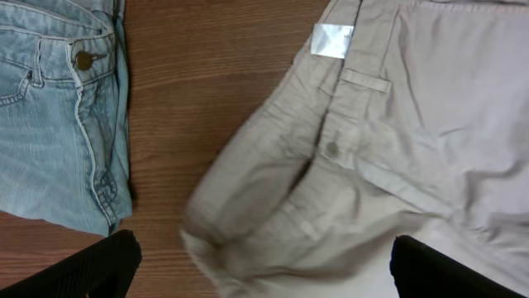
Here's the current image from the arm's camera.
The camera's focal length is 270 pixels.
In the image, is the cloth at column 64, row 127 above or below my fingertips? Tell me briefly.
In the image, the cloth at column 64, row 127 is above the fingertips.
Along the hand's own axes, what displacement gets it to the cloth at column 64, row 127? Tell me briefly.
Move 0.206 m left, 0.027 m down and 0.184 m forward.
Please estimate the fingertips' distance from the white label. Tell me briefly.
Around 0.279 m, I'd say.
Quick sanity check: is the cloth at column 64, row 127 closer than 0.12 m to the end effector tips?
no
